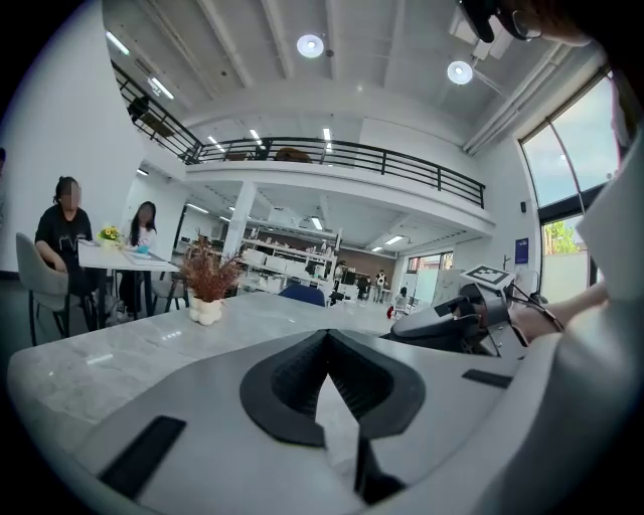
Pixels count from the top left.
### How much is the distance from the point at column 322, row 174 to the point at column 450, row 219? In metres, please. Roughly is fine. Format: JSON
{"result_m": 2.6}

### Compute the depth of the point at column 456, row 190 in camera coordinates. In metres, please. Roughly is fine. Format: JSON
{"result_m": 2.8}

### What distance is the point at column 334, row 186 from the camera at? In metres, please. Roughly is fine. Format: JSON
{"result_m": 2.6}

### Determine whether the point at column 232, row 158 is positioned at a distance of less than 5 metres from the camera. Format: JSON
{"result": true}

